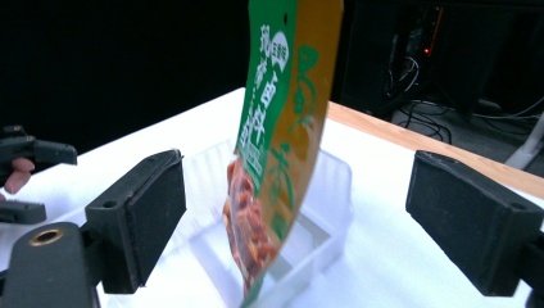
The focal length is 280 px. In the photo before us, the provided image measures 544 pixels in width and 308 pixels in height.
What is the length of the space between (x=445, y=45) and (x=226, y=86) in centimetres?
134.9

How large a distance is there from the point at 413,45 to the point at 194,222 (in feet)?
6.055

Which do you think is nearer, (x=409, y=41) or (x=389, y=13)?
(x=389, y=13)

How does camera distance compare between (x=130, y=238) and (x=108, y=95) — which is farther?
(x=108, y=95)

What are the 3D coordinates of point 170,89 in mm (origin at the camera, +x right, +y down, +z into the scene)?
(-446, -284, 1224)

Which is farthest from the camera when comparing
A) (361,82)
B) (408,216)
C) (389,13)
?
(361,82)

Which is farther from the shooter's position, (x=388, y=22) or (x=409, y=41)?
(x=409, y=41)

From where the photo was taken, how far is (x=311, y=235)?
0.293m

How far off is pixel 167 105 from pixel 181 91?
0.296 ft

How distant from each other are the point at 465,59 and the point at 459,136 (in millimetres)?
419

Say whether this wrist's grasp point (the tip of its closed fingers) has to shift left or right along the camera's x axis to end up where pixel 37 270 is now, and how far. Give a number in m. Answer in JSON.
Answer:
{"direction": "left", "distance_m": 0.051}

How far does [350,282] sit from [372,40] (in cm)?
145.9

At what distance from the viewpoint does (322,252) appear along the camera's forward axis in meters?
0.230

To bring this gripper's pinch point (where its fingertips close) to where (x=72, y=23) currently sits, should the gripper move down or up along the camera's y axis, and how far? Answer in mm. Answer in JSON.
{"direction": "up", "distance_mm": 436}

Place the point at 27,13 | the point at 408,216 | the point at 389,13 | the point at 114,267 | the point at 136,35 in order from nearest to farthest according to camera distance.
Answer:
the point at 114,267 → the point at 408,216 → the point at 27,13 → the point at 136,35 → the point at 389,13

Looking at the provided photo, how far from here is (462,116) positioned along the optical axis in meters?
1.491

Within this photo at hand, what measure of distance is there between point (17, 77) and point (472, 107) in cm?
190.8

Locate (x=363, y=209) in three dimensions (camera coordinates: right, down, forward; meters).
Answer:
(0.106, 0.065, 0.321)

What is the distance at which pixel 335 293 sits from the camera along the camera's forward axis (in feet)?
0.810

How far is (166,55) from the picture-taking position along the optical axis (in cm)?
115.9

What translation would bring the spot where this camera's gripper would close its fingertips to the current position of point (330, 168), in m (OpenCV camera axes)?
(0.046, 0.008, 0.150)

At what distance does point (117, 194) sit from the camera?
6.9 centimetres

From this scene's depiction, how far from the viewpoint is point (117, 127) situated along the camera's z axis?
113.5 cm

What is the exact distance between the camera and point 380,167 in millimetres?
378

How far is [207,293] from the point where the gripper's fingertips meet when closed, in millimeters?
201

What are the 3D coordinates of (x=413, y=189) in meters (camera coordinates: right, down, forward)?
(0.049, 0.012, 0.096)

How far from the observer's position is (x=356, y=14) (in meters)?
1.371
